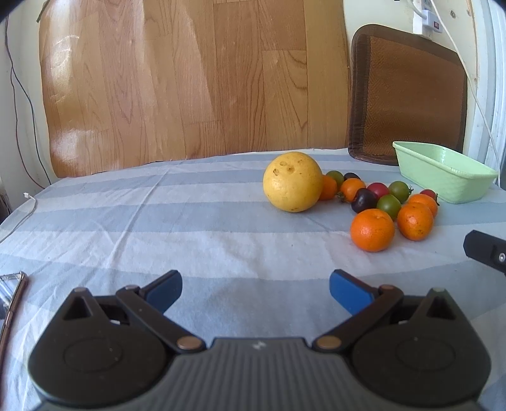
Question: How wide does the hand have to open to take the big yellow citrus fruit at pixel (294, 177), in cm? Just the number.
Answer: 6.2

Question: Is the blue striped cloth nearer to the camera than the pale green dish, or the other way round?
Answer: blue striped cloth

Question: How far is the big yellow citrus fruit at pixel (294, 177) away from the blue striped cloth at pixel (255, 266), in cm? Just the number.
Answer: 9.5

